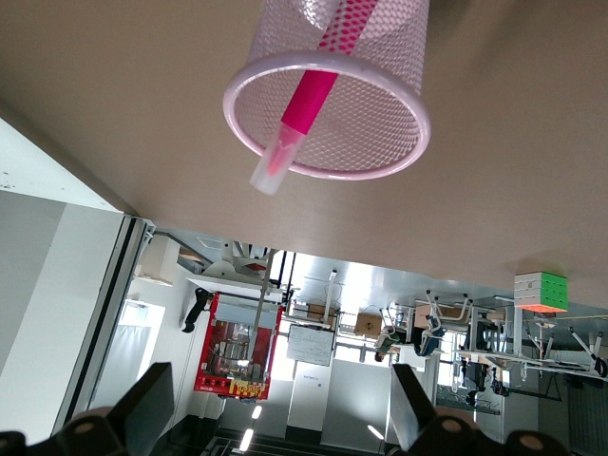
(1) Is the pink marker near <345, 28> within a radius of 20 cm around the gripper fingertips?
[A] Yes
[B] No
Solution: A
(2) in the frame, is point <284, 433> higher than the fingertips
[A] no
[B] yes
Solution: A
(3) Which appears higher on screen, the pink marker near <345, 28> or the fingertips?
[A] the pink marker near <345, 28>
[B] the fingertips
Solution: A
